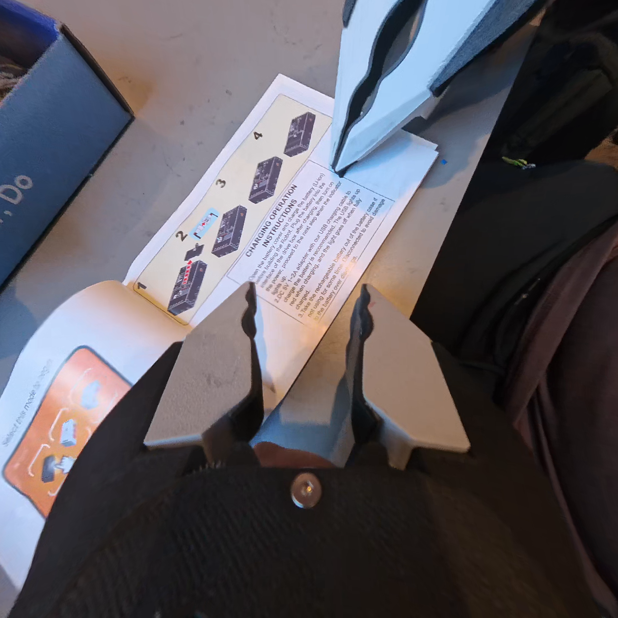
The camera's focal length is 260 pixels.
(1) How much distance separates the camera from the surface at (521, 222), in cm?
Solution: 23.9 cm
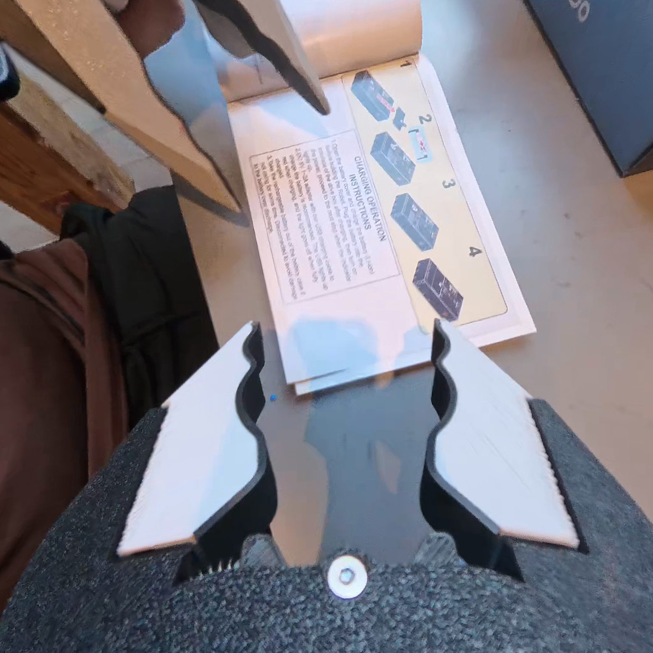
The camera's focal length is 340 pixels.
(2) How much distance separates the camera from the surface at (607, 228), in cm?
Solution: 18.8 cm
